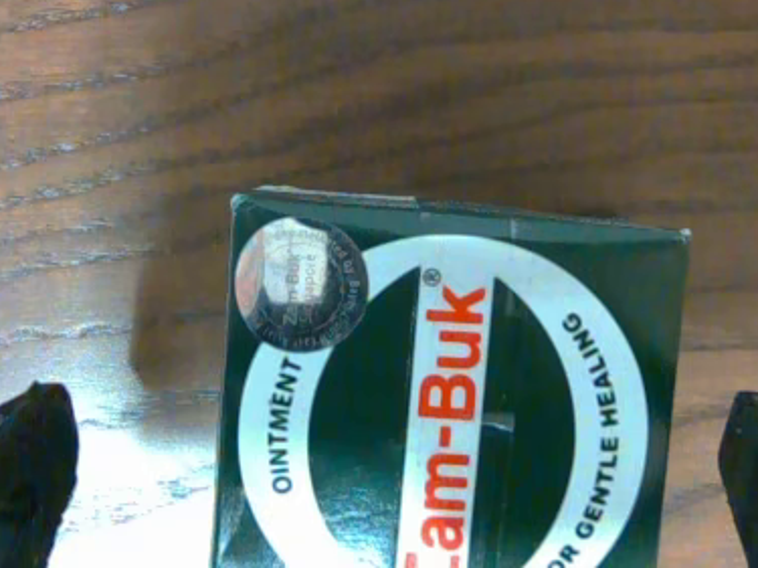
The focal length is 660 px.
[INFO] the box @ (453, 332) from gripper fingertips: 2.1 cm
